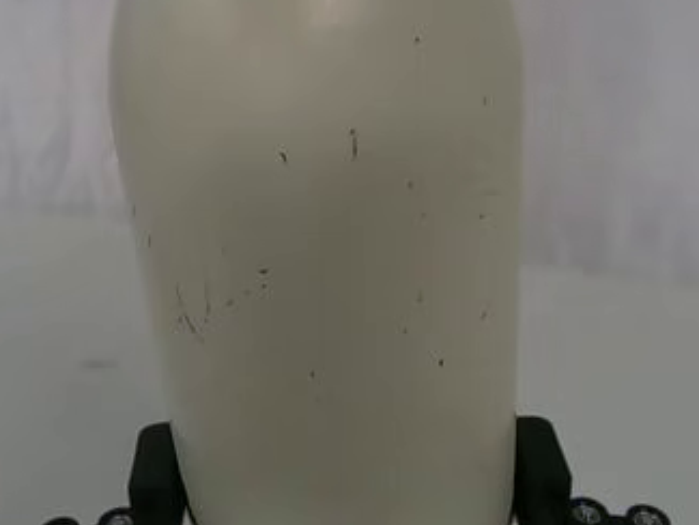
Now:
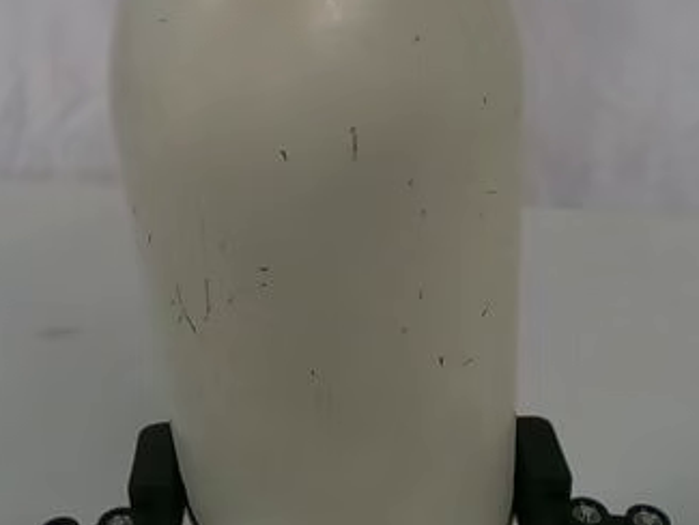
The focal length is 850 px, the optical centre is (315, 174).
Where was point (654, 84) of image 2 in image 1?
[670, 159]
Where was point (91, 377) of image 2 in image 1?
[116, 412]
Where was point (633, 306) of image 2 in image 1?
[634, 375]
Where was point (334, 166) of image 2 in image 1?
moved
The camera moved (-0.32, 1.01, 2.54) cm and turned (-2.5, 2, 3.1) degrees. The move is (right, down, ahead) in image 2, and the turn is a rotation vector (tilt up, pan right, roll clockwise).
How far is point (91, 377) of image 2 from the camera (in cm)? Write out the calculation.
Match in image 1: (116, 412)
Lens distortion: small
Without the rotation = (116, 412) rotated by (2.5, -2, -3.1) degrees = (99, 385)
Disparity in x = 99 - 91 = 8 px, too small to triangulate
Estimated depth: about 37.3 cm
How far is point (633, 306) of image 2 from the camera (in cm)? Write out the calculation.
Match in image 1: (634, 375)
Lens distortion: small
Without the rotation = (634, 375) rotated by (2.5, -2, -3.1) degrees = (607, 318)
Disparity in x = 607 - 633 = -26 px
Pixels from centre = 607 - 315 = 292 px
Depth = (focal length * move right - pixels from centre * move ahead) / disparity = (850 * (-0.32) - 292 * 2.54) / (-26) = (-272 - 741.68) / (-26) = -1013.68 / (-26) = 39.0 cm
